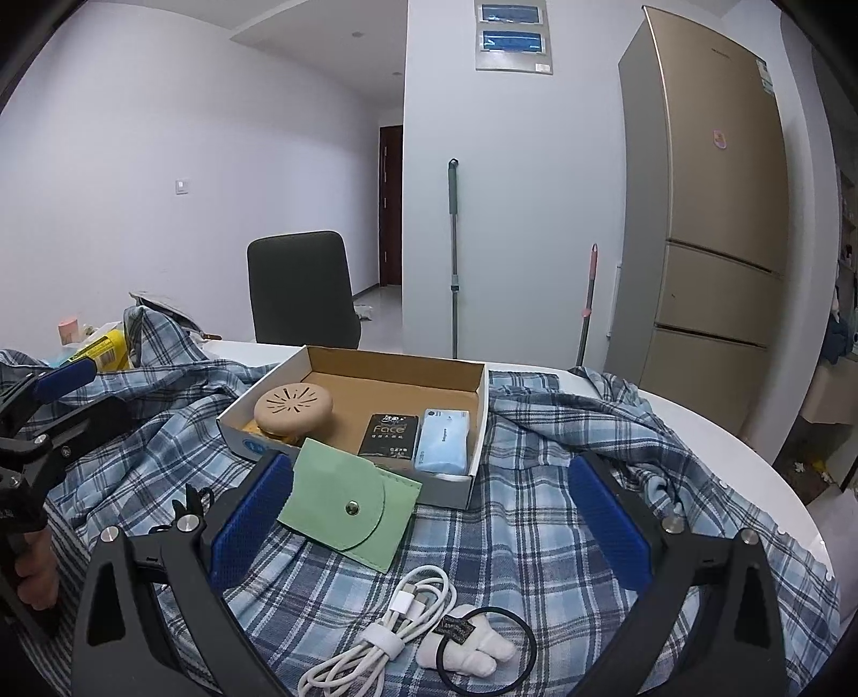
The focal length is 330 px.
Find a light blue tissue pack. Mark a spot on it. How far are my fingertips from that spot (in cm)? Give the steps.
Where the fingertips would meet: at (430, 449), depth: about 12.9 cm
Light blue tissue pack: at (442, 449), depth: about 26.6 cm
Forward = object depth - fingertip depth = 26.6 - 12.9 = 13.7 cm
Right of the fingertips: about 1.1 cm
Down from the fingertips: about 3.8 cm
Distance = sqrt(forward^2 + right^2 + down^2) = sqrt(13.7^2 + 1.1^2 + 3.8^2) = 14.3 cm
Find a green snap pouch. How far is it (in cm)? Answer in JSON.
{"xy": [347, 504], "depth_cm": 20.8}
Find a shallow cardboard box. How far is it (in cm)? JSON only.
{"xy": [368, 383], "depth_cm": 41.0}
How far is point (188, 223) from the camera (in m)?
1.423
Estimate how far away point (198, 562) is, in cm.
4.9
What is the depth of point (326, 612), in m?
0.151
